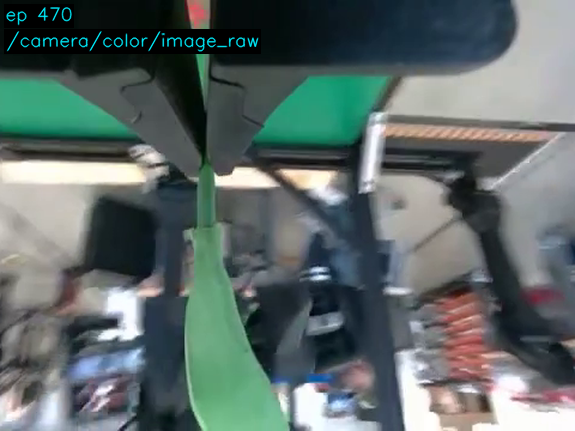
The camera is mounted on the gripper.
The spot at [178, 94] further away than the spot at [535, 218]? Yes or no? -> no
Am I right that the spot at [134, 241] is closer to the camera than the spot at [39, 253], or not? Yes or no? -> yes
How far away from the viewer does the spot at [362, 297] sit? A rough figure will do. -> The camera sees the spot at [362, 297] at a depth of 699 mm.
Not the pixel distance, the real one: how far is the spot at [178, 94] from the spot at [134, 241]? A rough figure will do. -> The spot at [178, 94] and the spot at [134, 241] are 2967 mm apart.
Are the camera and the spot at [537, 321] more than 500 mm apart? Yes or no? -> yes
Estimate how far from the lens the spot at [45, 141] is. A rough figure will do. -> The distance from the camera to the spot at [45, 141] comes out to 719 mm.
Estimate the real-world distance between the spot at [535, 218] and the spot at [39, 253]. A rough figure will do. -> As the crow flies, the spot at [535, 218] to the spot at [39, 253] is 4717 mm.
